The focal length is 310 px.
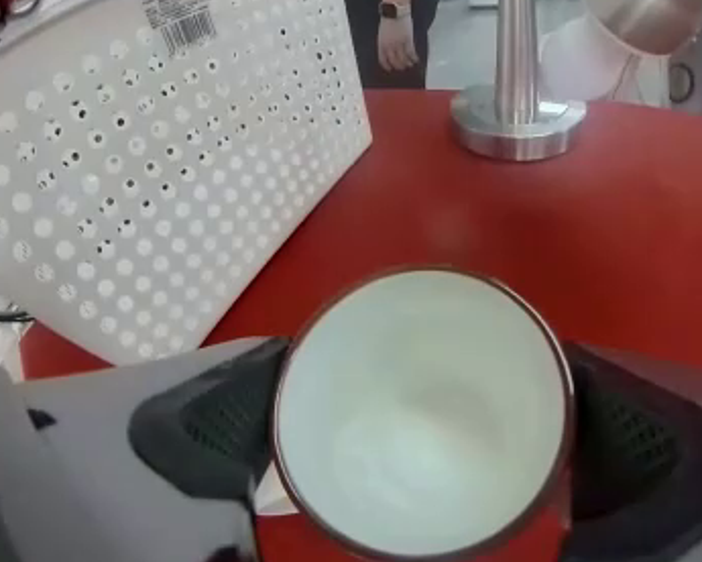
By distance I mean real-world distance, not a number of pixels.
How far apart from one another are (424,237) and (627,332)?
153 millimetres

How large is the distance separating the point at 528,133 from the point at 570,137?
4.9cm

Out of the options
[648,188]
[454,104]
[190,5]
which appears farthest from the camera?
[454,104]

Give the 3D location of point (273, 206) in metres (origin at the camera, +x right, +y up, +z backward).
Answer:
(-0.062, 0.056, -0.241)

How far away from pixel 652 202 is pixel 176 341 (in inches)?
14.56

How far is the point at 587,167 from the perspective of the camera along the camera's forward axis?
8.29 inches

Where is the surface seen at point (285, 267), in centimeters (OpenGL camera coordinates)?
(-5.2, 1.0, -25.1)

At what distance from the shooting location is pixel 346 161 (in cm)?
29.4

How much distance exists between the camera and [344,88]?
9.99 inches

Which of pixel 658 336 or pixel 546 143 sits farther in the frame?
pixel 546 143

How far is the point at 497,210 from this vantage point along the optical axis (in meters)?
0.219

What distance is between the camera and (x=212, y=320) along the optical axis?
0.740ft

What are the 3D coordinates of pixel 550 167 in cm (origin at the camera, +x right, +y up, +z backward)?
(18.0, 9.6, -22.5)

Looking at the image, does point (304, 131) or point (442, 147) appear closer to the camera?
point (304, 131)

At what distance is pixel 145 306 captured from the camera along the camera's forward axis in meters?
0.183

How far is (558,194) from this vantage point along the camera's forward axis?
0.207 meters

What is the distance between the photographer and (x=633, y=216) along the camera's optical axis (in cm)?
17.0

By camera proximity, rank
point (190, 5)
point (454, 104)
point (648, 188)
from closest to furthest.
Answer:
point (190, 5) < point (648, 188) < point (454, 104)

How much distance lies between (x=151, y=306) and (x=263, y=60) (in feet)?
0.586

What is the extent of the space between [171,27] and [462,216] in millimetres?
236

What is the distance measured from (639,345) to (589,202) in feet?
0.401

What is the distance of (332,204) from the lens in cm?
28.0

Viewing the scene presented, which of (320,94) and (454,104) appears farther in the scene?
(454,104)
